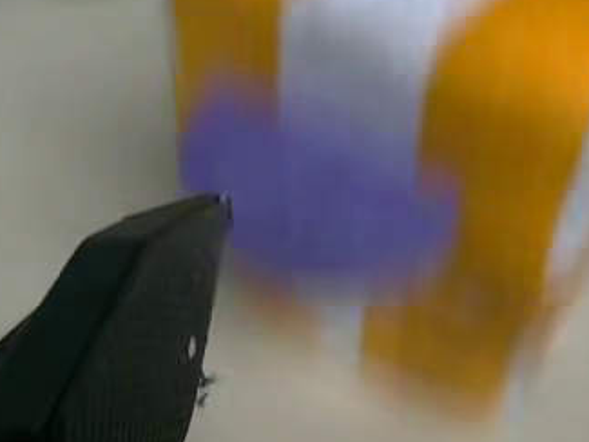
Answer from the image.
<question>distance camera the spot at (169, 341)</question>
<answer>Approx. 3.2 inches</answer>
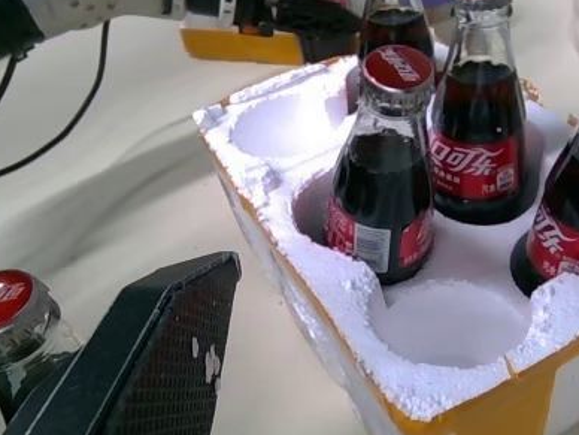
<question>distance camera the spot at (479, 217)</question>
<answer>Approx. 11.8 inches</answer>
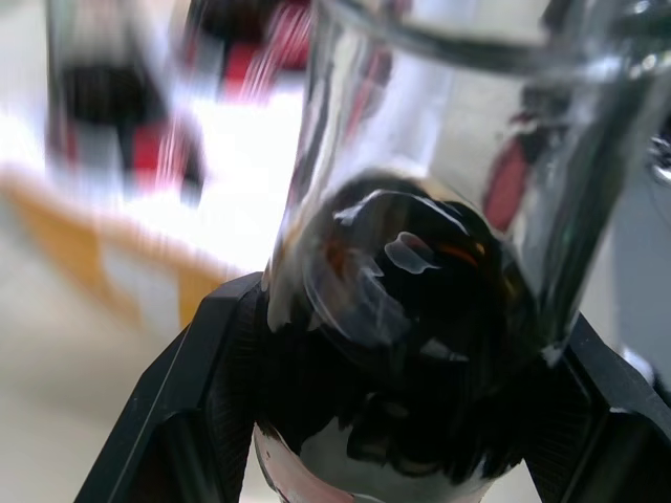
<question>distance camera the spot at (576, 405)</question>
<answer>Approx. 2.4 inches</answer>
